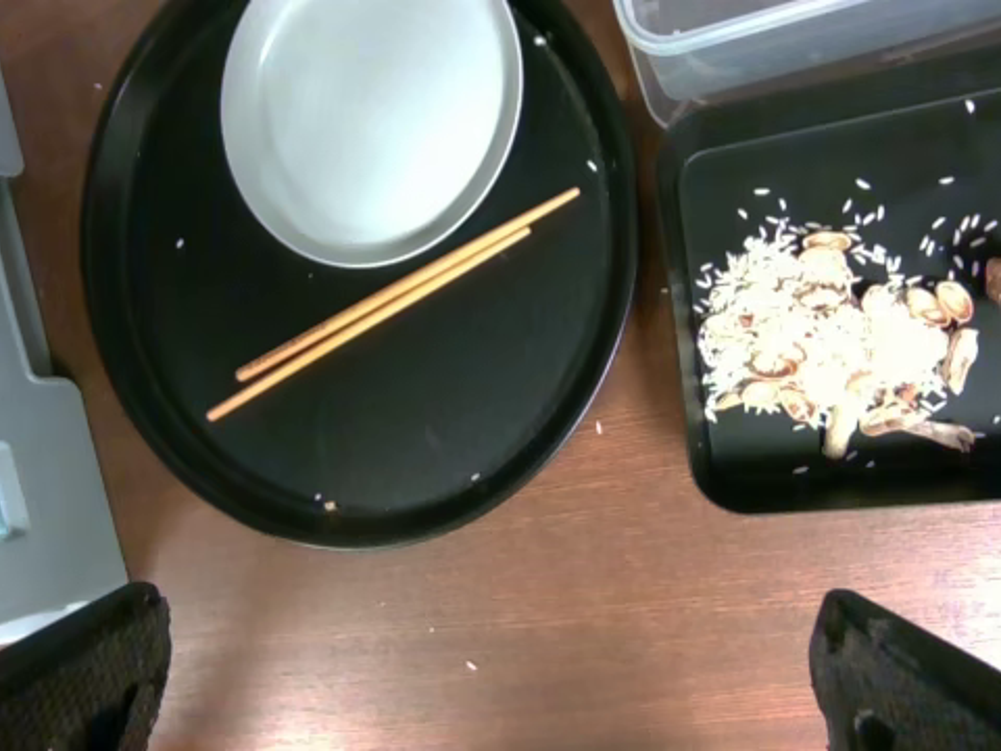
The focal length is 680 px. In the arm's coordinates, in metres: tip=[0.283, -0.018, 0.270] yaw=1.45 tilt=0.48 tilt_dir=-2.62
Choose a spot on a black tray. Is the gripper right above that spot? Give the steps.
Black tray: pixel (420, 424)
Where the gripper would land: (645, 417)
Error right in the picture ≈ -0.129 m
Error up in the picture ≈ -0.010 m
Picture right, in the arm's axes = (cos(yaw), sin(yaw)) = (cos(1.45), sin(1.45)) = (0.121, 0.993)
Picture up, in the arm's axes = (-sin(yaw), cos(yaw)) = (-0.993, 0.121)
Move = error right × picture right + error up × picture up = -0.129 × (0.121, 0.993) + (-0.010) × (-0.993, 0.121) = (-0.006, -0.129) m
Goal = tip + move = (0.283, -0.018) + (-0.006, -0.129) = (0.277, -0.147) m
Distance to move = √((-0.006)² + (-0.129)²) = 0.129 m
Lined up (within 0.02 m)? 0.129 ≥ 0.02, so no
